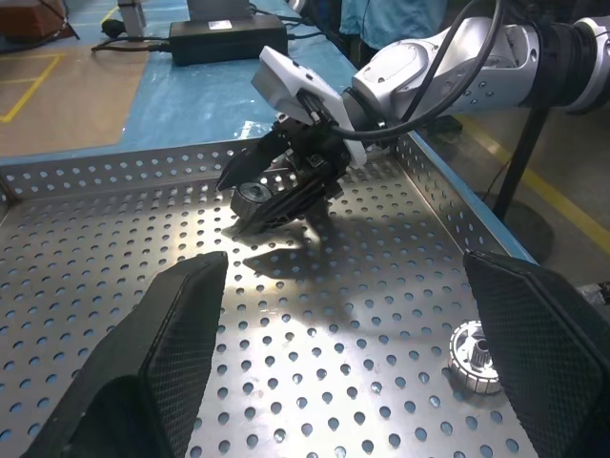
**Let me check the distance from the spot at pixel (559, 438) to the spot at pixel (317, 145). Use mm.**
255 mm

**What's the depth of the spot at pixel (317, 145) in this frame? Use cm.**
29.5 cm

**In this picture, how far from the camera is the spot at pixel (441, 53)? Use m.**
0.269 m

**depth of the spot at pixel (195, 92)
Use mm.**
554 mm

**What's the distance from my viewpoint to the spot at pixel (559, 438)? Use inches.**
2.6 in

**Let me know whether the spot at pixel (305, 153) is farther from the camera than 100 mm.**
yes

